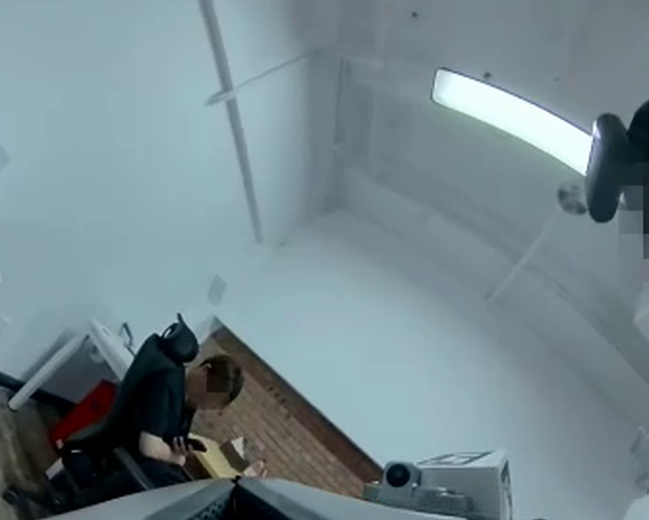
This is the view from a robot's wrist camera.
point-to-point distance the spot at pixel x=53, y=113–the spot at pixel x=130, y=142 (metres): 0.41
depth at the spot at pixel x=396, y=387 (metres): 2.05
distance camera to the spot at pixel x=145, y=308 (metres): 1.83
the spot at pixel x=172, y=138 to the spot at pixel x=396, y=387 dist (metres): 2.18
